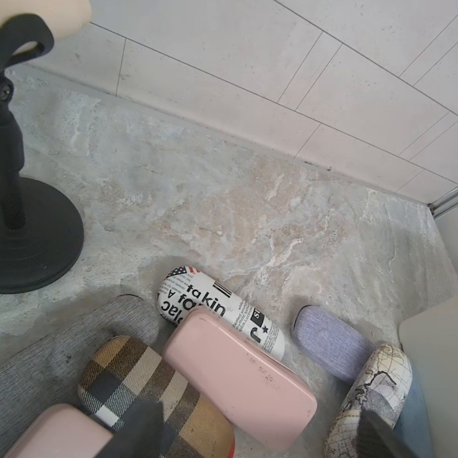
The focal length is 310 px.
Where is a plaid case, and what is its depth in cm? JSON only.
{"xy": [125, 373], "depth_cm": 24.6}
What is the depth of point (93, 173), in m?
0.368
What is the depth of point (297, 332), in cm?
39.2
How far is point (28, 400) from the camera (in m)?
0.230
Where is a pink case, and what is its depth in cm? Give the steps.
Position in the image: (262, 396)
Endpoints: (174, 331), (304, 428)
Apparent size = sqrt((304 - 174)^2 + (428 - 331)^2) = 162 px
Real size ≈ 16.3 cm
Distance from the camera = focal length * real size / apparent size = 310 * 16.3 / 162 = 31.2 cm
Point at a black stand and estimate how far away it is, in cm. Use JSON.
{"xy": [7, 233], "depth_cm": 28.5}
